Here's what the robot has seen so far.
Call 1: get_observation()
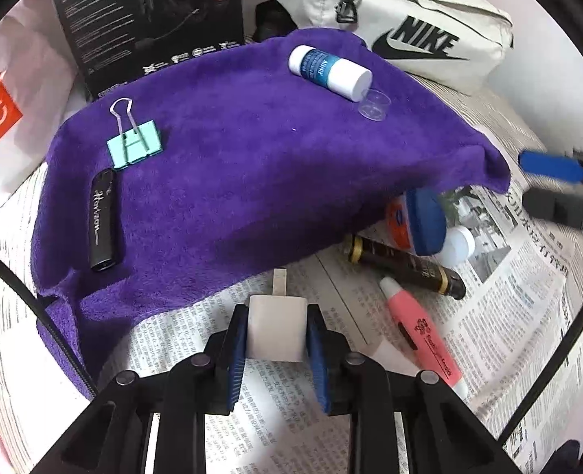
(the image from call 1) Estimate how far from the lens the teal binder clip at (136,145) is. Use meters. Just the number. 0.157
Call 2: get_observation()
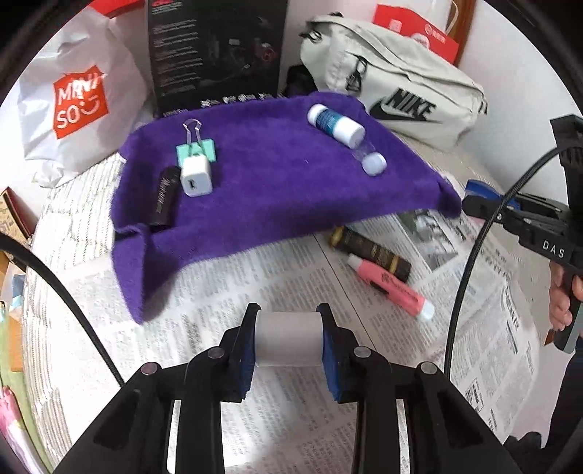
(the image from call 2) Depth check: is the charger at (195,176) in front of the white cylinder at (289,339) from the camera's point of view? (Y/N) N
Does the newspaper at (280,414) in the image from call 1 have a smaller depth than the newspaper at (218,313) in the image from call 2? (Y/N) Y
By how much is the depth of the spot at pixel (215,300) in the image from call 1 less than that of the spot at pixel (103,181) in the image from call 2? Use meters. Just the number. 0.086
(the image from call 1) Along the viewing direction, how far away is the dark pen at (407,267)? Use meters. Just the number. 0.124
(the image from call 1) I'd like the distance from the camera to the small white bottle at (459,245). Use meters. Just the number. 0.128
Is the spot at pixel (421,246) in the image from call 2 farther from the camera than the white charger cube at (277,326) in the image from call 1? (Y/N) Y
